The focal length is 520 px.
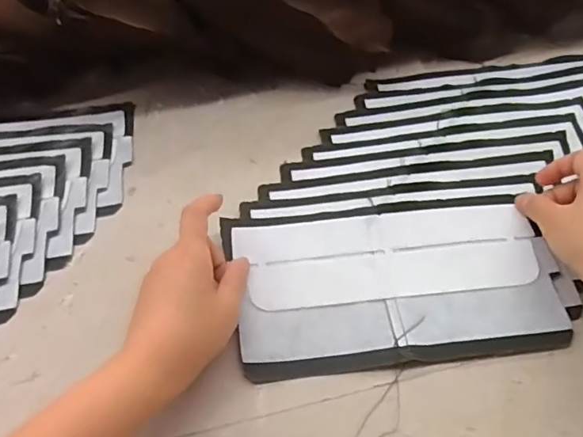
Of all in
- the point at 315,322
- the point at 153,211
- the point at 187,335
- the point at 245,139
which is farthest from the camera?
the point at 245,139

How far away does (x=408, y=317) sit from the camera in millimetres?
368

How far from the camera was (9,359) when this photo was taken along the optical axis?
350 millimetres

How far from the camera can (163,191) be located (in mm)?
433

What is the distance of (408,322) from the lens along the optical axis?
36.6 centimetres

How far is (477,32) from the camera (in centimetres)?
51.4

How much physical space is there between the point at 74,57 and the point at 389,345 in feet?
1.228

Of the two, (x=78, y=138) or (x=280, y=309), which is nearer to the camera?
(x=280, y=309)

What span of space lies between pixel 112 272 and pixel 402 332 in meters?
0.218

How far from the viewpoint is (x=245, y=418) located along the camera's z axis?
1.089ft

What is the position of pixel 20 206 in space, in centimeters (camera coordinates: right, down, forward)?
(-21.8, -1.0, 41.0)

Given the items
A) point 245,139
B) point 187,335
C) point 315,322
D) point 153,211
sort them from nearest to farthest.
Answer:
point 187,335 → point 315,322 → point 153,211 → point 245,139

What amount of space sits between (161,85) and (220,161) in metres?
0.114

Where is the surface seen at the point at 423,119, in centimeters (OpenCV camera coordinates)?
(11.8, -8.8, 47.2)

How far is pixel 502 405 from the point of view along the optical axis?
0.343m

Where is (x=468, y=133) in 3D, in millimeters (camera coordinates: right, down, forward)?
(154, -74, 460)

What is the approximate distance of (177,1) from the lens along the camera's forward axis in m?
0.444

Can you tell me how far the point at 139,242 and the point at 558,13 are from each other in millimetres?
458

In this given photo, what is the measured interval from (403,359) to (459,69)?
0.316 m

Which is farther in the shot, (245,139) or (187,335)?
(245,139)

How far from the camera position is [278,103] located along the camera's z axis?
0.493 m

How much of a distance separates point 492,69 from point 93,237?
415 mm

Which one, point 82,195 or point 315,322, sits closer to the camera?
point 315,322
